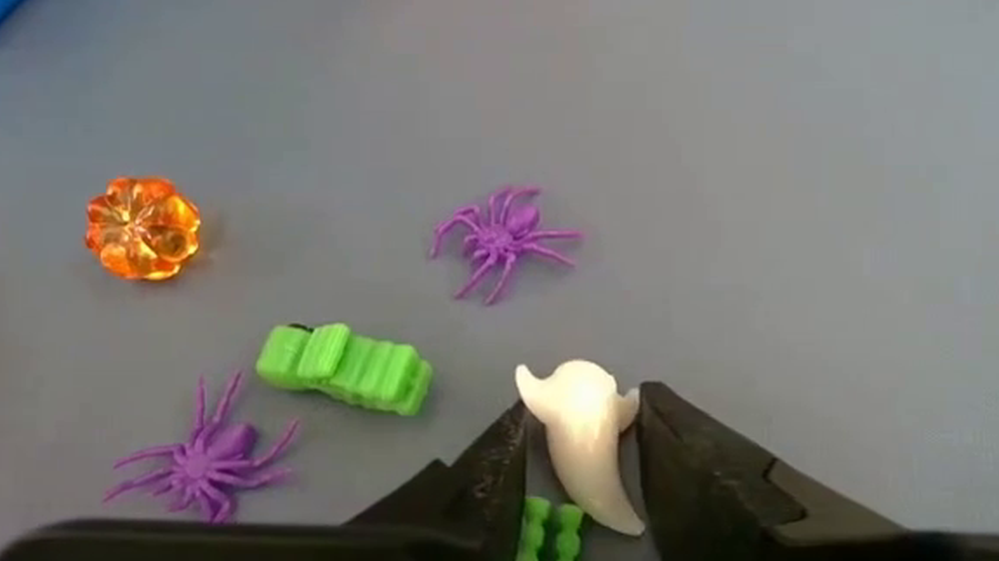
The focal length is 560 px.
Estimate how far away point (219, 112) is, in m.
0.150
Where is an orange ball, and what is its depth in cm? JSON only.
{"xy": [145, 217], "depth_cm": 12.0}
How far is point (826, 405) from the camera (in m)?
0.106
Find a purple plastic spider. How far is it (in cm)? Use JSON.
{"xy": [214, 468], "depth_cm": 10.3}
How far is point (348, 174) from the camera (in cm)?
13.8
